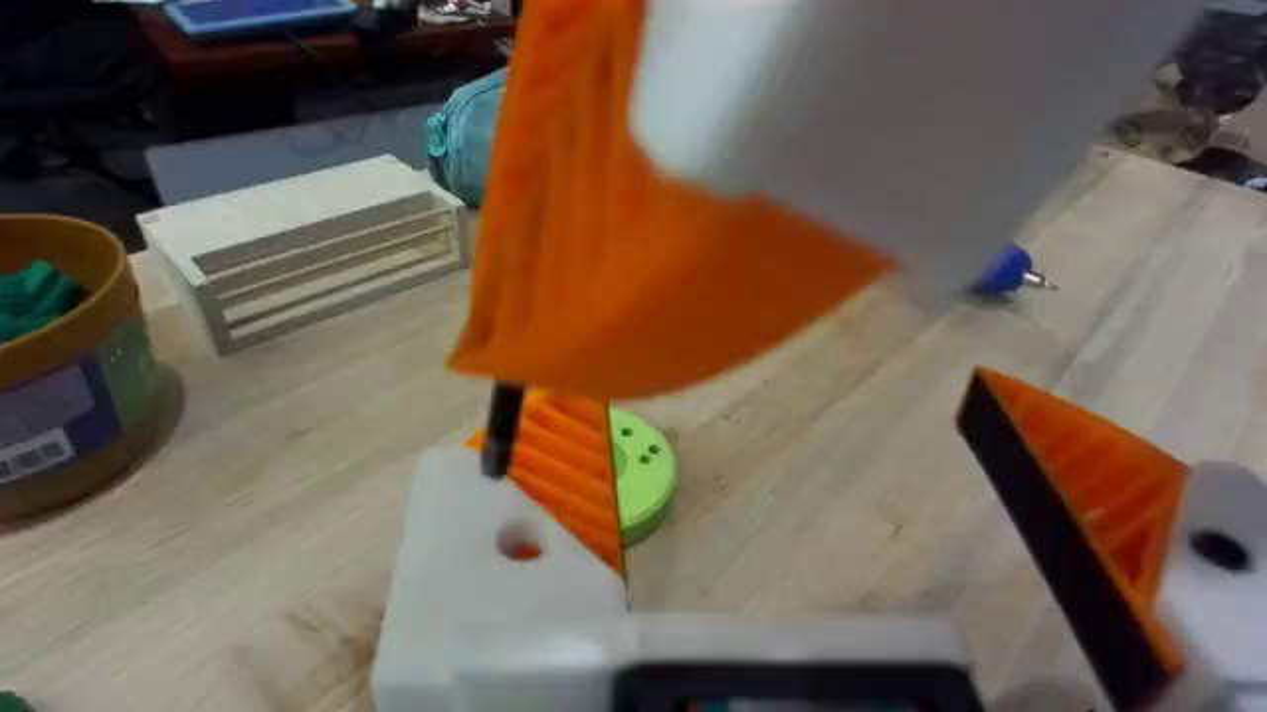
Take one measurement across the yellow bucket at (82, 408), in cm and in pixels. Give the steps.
Real span ≈ 14.2 cm
Edge pixels: (80, 222), (80, 497)
Apparent span = 497 - 222 = 275 px
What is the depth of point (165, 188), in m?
1.187
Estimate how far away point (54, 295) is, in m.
0.336
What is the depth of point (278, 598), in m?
0.318
